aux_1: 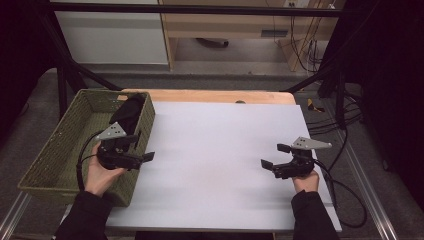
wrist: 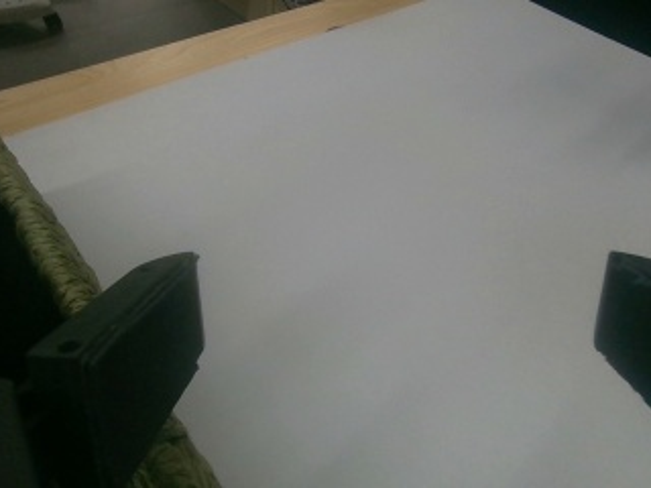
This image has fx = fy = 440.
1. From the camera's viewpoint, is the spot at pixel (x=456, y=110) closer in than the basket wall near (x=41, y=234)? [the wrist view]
No
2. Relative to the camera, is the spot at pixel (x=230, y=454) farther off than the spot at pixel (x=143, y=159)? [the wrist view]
No
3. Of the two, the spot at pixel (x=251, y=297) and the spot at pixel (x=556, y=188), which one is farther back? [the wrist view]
The spot at pixel (x=556, y=188)
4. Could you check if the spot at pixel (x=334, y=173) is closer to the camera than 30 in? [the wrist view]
Yes
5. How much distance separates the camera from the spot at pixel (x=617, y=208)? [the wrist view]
Around 12.8 in
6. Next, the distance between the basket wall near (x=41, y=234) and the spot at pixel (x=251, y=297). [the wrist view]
Around 5.4 in
